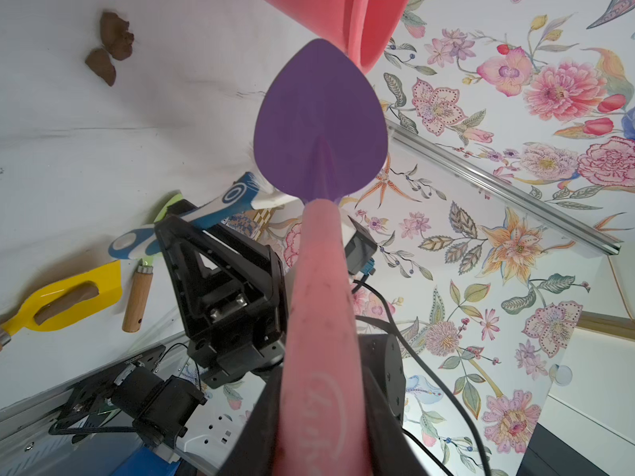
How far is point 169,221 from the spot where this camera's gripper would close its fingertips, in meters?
0.130

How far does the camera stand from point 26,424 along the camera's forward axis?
13.19 inches

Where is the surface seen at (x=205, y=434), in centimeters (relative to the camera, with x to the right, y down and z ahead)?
(-17.8, 29.3, 43.5)

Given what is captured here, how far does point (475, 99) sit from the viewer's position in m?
0.594

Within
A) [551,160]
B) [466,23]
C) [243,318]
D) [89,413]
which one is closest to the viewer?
[243,318]

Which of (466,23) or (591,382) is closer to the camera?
(466,23)

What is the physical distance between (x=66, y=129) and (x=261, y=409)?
265mm

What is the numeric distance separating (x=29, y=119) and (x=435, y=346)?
0.878 m

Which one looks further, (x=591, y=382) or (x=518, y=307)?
(x=591, y=382)

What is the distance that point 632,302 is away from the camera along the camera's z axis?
1690 mm

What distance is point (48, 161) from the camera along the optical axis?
0.214 meters

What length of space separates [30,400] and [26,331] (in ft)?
0.380

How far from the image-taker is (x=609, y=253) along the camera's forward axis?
76.4 centimetres

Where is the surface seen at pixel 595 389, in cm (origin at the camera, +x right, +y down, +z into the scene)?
(175.6, 89.3, 167.6)

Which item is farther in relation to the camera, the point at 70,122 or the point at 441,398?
the point at 441,398

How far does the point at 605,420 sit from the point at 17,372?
252.8 centimetres

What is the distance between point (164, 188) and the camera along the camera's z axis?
1.151 ft

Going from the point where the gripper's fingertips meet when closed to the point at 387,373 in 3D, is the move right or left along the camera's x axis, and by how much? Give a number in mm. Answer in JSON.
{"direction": "right", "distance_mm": 55}

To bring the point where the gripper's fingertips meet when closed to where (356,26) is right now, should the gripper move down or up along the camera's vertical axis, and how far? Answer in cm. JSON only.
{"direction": "up", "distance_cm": 19.3}

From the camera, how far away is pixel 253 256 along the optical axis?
8.37 inches

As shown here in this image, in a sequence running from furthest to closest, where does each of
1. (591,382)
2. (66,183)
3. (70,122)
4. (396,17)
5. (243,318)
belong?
(591,382)
(396,17)
(66,183)
(70,122)
(243,318)

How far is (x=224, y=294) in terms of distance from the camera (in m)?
0.188

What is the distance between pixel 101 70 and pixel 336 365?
279mm

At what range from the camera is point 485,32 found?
1.523 feet

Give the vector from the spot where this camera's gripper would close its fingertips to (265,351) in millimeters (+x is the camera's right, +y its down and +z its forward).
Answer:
(-36, 22, 83)

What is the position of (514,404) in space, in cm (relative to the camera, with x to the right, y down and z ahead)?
(54.9, 43.6, 74.6)

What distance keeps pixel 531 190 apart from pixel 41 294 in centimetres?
102.2
